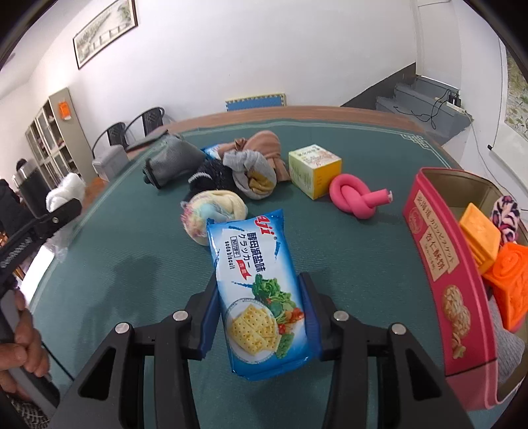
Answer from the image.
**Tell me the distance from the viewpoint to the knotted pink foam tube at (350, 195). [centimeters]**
Around 19.8 cm.

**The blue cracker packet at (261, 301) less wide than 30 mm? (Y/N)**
N.

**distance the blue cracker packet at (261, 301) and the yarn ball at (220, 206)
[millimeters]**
Around 105 mm.

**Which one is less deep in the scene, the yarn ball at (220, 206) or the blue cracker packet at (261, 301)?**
The blue cracker packet.

